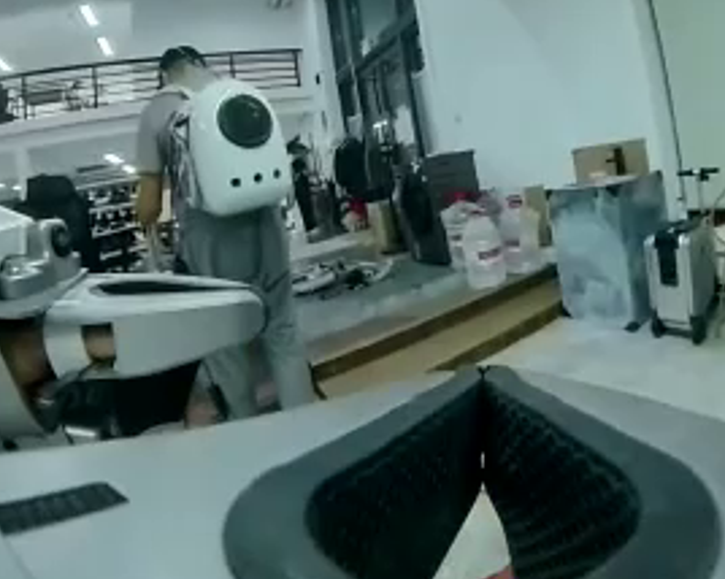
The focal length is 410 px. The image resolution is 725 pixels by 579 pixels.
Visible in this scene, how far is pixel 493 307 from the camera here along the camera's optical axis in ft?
8.672

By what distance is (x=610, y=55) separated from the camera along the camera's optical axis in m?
1.968

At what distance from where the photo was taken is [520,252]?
2867 millimetres

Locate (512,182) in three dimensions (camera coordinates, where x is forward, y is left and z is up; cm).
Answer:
(327.1, -128.1, 89.4)

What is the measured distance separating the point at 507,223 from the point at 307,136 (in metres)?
6.278

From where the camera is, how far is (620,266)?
6.235 ft

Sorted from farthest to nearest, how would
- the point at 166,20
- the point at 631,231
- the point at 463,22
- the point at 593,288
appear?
the point at 166,20, the point at 463,22, the point at 593,288, the point at 631,231

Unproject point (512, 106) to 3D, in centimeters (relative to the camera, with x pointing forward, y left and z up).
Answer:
(296.1, -120.6, 148.7)

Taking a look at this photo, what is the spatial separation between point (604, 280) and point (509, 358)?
693 mm

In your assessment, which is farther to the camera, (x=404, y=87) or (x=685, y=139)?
(x=404, y=87)

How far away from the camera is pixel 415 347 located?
2.404 metres

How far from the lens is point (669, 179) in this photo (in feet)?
6.401

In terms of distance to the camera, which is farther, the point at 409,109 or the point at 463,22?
the point at 409,109

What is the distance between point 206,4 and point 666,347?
9.091 m

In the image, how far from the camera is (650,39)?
1.749 m

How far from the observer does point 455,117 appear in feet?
12.235

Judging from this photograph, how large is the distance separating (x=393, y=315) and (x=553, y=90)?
1.995m

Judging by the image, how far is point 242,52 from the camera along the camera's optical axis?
24.155 feet

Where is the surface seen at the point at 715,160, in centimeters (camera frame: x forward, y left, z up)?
(175.9, -209.7, 66.4)

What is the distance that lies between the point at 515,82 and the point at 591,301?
6.240ft

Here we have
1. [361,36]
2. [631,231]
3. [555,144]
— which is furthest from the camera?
[361,36]

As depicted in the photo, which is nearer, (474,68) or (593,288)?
(593,288)

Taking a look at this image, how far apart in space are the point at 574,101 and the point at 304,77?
6786mm
